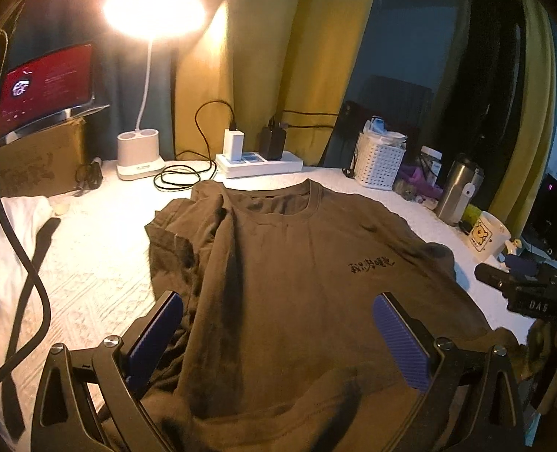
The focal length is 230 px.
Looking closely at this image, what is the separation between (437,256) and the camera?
0.924 feet

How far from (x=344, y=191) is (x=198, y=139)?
338 millimetres

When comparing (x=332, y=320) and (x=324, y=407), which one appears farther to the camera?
(x=332, y=320)

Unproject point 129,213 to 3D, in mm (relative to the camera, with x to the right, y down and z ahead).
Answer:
(-223, -19, 289)

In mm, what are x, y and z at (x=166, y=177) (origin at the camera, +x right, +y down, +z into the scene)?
(-215, -94, 393)

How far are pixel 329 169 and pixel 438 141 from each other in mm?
659

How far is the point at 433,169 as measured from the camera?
51.6 centimetres

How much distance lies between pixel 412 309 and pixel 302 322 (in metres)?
0.144

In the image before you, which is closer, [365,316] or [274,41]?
[365,316]

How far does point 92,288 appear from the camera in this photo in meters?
0.179

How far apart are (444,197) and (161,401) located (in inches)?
24.02

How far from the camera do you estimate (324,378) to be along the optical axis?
0.153 m

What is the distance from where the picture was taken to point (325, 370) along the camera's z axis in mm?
170

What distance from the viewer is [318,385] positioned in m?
0.146

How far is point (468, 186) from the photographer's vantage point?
0.363 meters

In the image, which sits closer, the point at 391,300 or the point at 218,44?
the point at 391,300

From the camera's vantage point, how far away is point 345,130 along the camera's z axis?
504 mm

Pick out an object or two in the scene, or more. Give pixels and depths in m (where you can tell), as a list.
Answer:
- white power strip [260, 164]: 0.454 m
- cardboard box [39, 158]
- lit desk lamp [141, 151]: 0.385 m
- red-lit screen [45, 86]
